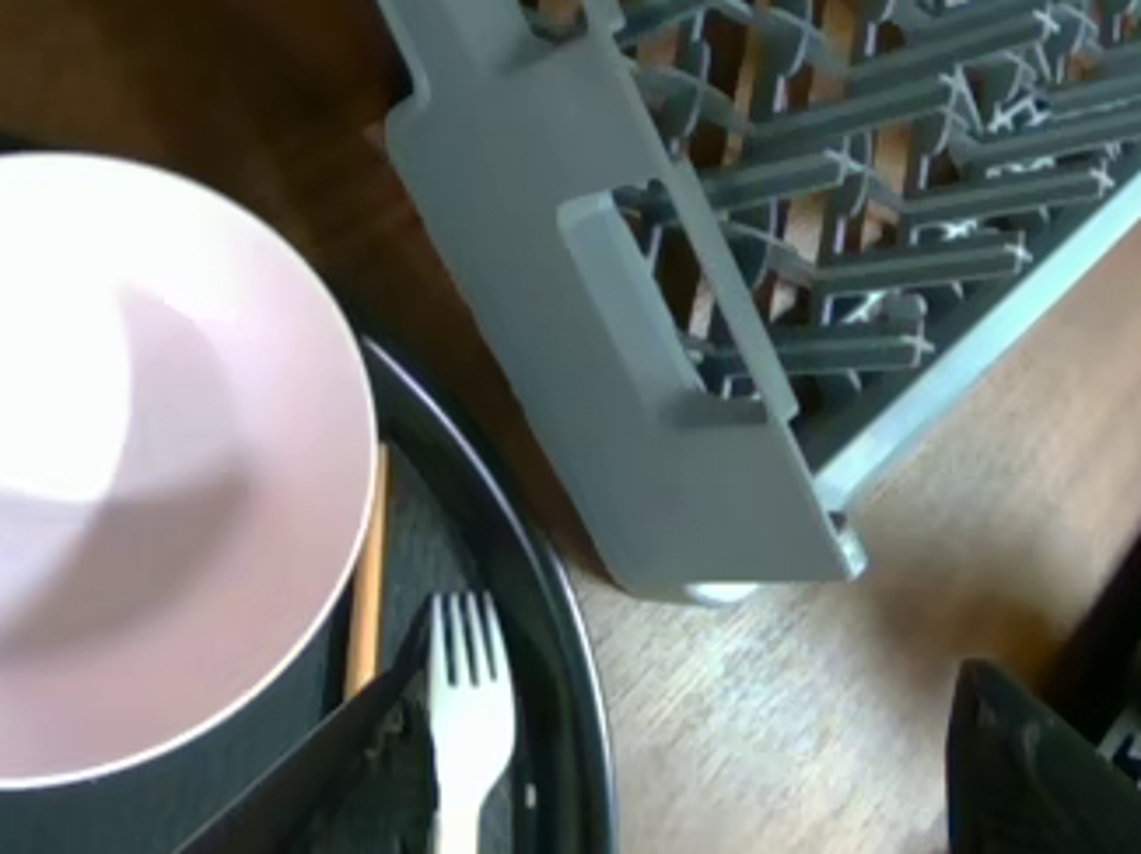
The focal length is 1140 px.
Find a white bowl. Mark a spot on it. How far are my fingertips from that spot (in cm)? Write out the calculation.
Where the fingertips would meet: at (687, 722), depth ~ 9.5 cm
White bowl: at (22, 435), depth ~ 25.1 cm
Forward = object depth - fingertip depth = 25.1 - 9.5 = 15.6 cm
Right of the fingertips ~ -14.9 cm
Down from the fingertips ~ -0.8 cm
Straight-line distance = sqrt(forward**2 + right**2 + down**2) = sqrt(15.6**2 + (-14.9)**2 + (-0.8)**2) = 21.6 cm
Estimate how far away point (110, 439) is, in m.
0.26
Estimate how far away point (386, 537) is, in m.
0.30
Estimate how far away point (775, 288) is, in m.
0.38
